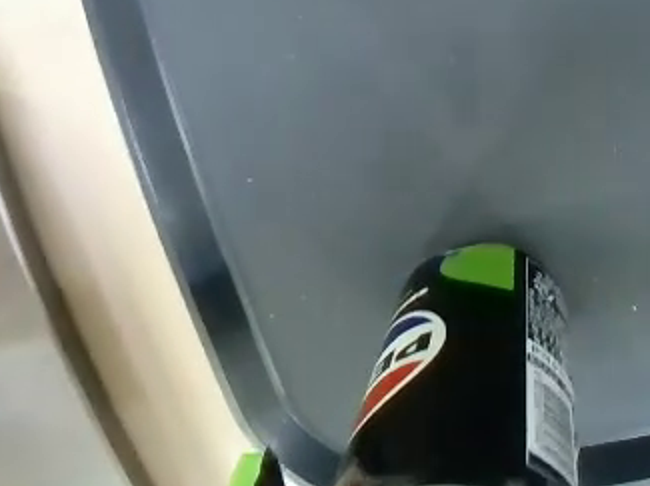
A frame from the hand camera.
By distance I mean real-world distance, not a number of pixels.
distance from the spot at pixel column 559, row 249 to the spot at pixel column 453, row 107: 54 mm
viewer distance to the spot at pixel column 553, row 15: 187 mm
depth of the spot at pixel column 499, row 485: 113 mm
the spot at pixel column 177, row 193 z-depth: 235 mm
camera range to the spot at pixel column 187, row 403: 273 mm
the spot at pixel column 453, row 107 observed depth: 205 mm
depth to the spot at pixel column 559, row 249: 212 mm
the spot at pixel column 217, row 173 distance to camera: 232 mm
